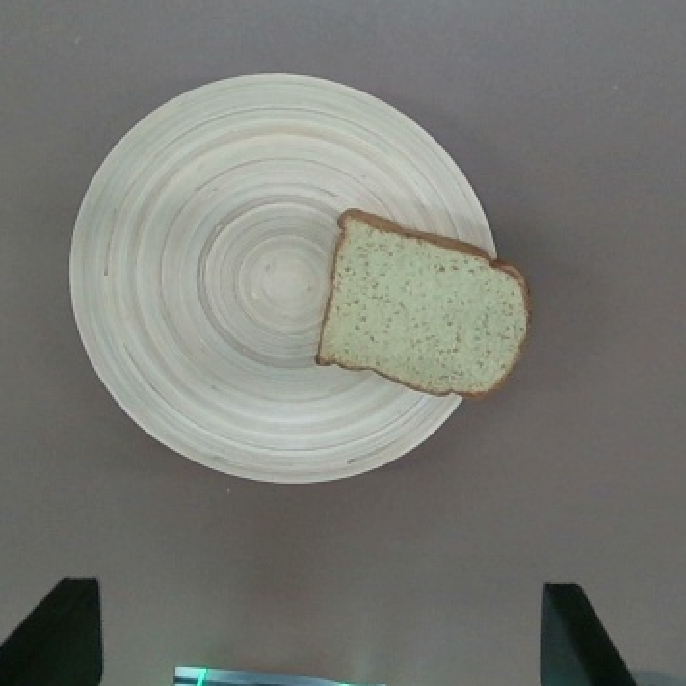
How far ahead, along the approach direction, is the bread at pixel <424, 311> from the gripper fingers? Use m. Roughly is fine.

0.36m

Gripper needs to go left or right to reach the round beige wooden plate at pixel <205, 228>?

Left

which way to nudge the arm for the bread at pixel <424, 311>, left or right

Right

Check the wrist cam and decide if the hand goes up or down to aim at the bread at pixel <424, 311>.

Up

What distance separates the round beige wooden plate from the camera? Use m. Roughly is fine.

0.54m

